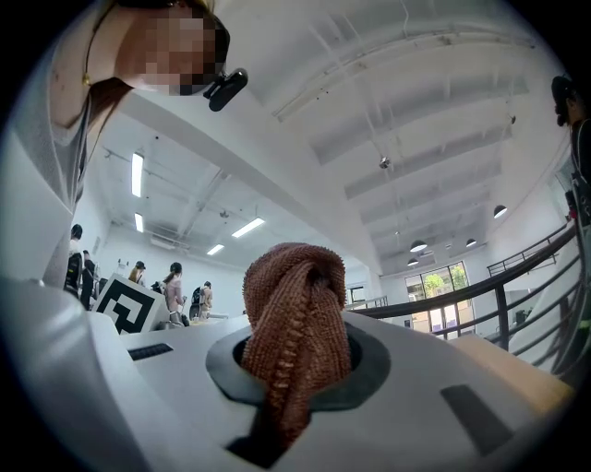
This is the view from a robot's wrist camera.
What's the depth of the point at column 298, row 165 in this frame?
About 187.4 centimeters from the camera.
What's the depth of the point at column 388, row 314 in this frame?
About 77.4 centimeters from the camera.
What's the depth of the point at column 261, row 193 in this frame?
About 144.5 centimeters from the camera.
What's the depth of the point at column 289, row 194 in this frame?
About 150.4 centimeters from the camera.
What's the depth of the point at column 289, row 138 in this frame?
About 186.9 centimeters from the camera.
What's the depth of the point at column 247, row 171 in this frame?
About 117.5 centimeters from the camera.
